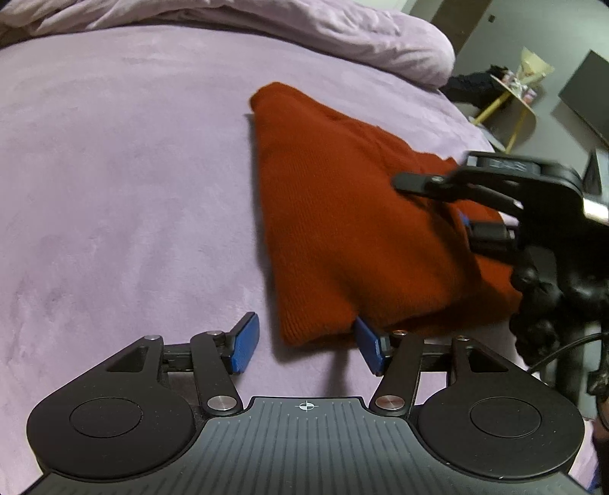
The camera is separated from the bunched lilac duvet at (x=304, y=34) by 55.1 cm.
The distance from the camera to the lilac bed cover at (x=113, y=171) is 18.9 cm.
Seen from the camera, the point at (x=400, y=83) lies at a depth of 62.5 cm.
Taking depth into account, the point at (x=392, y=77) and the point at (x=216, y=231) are 69.8 cm apart.
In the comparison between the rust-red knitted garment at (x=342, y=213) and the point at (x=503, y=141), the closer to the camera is the rust-red knitted garment at (x=342, y=213).
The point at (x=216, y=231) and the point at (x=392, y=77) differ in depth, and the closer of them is the point at (x=216, y=231).
